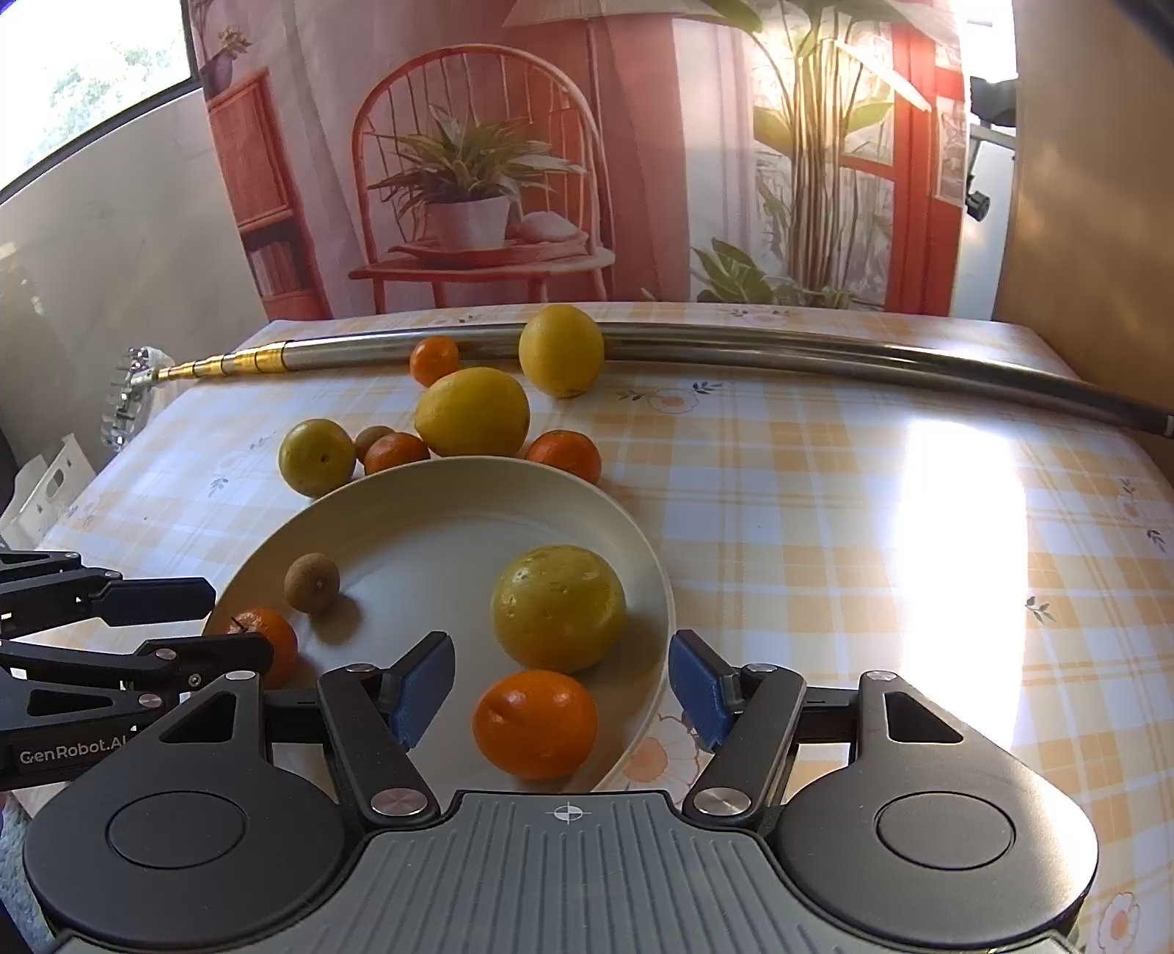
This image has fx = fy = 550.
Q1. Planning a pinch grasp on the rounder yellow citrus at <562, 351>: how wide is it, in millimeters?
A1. approximately 57 mm

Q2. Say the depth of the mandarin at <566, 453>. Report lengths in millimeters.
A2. approximately 261 mm

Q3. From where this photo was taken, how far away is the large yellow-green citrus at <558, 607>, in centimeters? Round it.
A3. approximately 18 cm

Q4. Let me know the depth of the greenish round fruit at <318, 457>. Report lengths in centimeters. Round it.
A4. approximately 28 cm

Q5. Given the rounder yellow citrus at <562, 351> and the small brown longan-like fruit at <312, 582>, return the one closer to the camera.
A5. the small brown longan-like fruit

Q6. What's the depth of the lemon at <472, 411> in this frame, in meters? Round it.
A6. approximately 0.28 m

